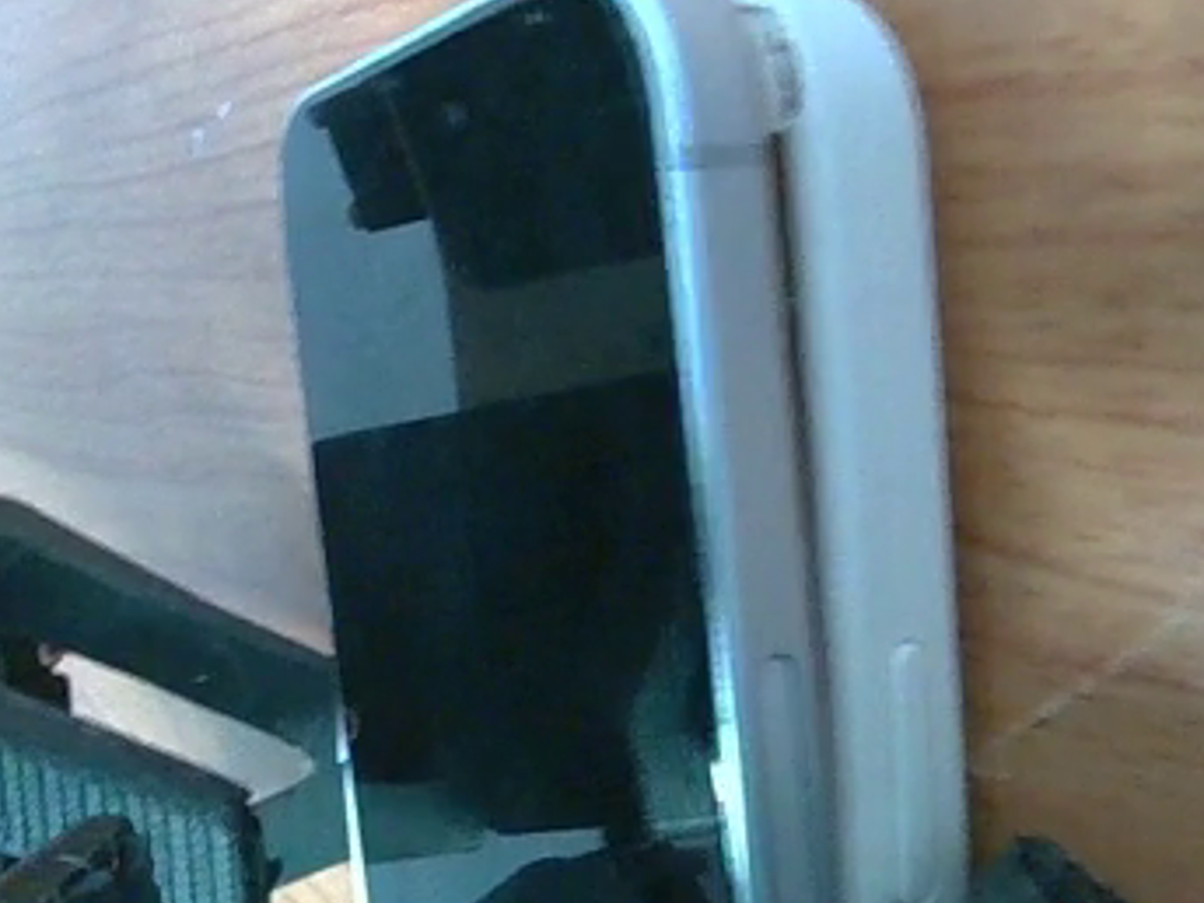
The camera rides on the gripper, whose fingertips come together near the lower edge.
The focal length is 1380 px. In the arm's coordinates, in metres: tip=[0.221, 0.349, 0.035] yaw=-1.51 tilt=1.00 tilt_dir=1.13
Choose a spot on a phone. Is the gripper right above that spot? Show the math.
Phone: pixel (540, 264)
Going straight down, the gripper lands at: (603, 874)
Error right in the picture ≈ -0.004 m
Error up in the picture ≈ 0.043 m
Picture right, in the arm's axes = (cos(yaw), sin(yaw)) = (cos(-1.51), sin(-1.51)) = (0.061, -0.998)
Picture up, in the arm's axes = (-sin(yaw), cos(yaw)) = (0.998, 0.061)
Move = error right × picture right + error up × picture up = -0.004 × (0.061, -0.998) + 0.043 × (0.998, 0.061) = (0.043, 0.007) m
Target = tip + move = (0.221, 0.349) + (0.043, 0.007) = (0.264, 0.356) m
Length of the move = √(0.043² + 0.007²) = 0.044 m
Lined up (within 0.02 m)? 0.044 ≥ 0.02, so no
